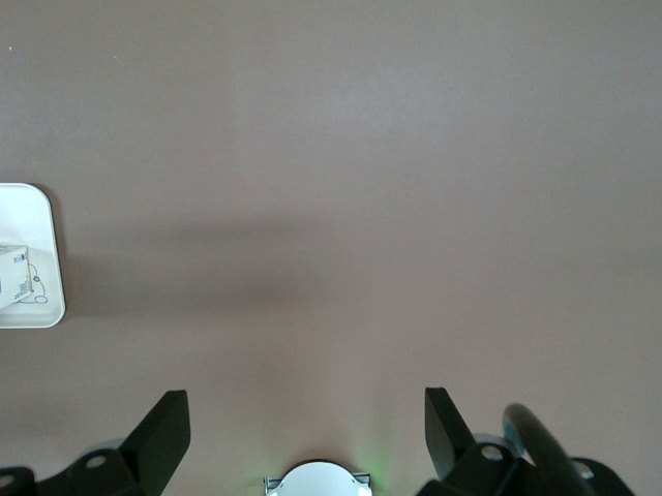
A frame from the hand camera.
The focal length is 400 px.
<question>Give the depth of the spot at (528, 391) relative to the camera. Measure in inches. Reply in plain English.</question>
<answer>Looks like 26.9 inches.</answer>
<question>Estimate the true distance between the spot at (528, 391) and the spot at (543, 284). Measure in inches. Reply in plain English.</question>
<answer>roughly 7.6 inches</answer>
<question>What distance separates the spot at (132, 440) from the camera, in inches? Reply in plain English.</question>
<answer>About 4.5 inches.</answer>
<question>Let me know the depth of the spot at (250, 172). Measure in inches. Reply in plain English.</question>
<answer>Looks like 22.9 inches.</answer>
<question>Tell me the distance between the spot at (132, 440) and the spot at (493, 154). Measure in inches. Reply in plain English.</question>
<answer>~23.3 inches</answer>
<question>How far does the spot at (493, 154) lie from the point of view of this shot, in inches? Reply in plain English.</question>
<answer>23.2 inches.</answer>
<question>Distance of the spot at (593, 94) relative to the spot at (250, 172), in inches? Reply in plain English.</question>
<answer>I'd say 20.0 inches.</answer>
<question>What's the distance to the spot at (347, 366) from the camera position, in inches? Reply in plain English.</question>
<answer>26.0 inches, roughly.</answer>
